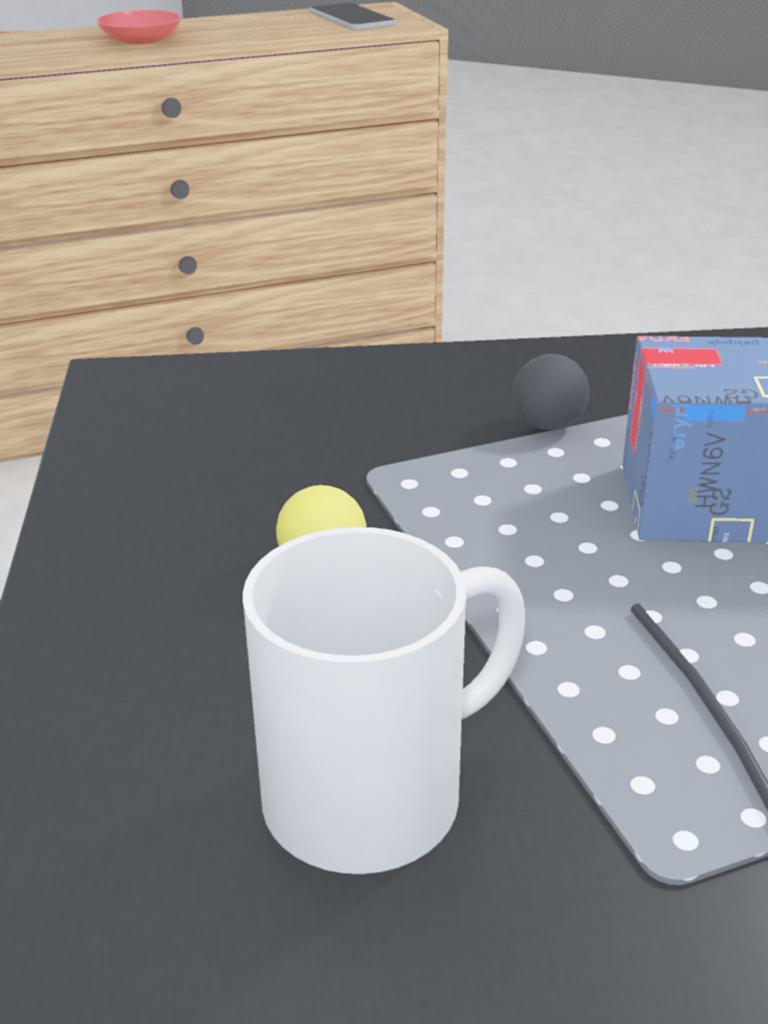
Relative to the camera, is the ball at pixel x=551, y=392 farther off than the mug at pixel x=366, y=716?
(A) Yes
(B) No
A
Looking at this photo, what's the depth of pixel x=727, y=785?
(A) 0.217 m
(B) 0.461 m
B
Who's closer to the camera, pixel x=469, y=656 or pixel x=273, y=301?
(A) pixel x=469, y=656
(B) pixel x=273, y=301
A
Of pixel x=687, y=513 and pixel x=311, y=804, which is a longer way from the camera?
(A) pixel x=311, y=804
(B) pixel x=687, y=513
B
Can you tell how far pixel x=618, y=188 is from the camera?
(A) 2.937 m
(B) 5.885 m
A
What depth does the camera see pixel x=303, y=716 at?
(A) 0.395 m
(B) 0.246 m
A
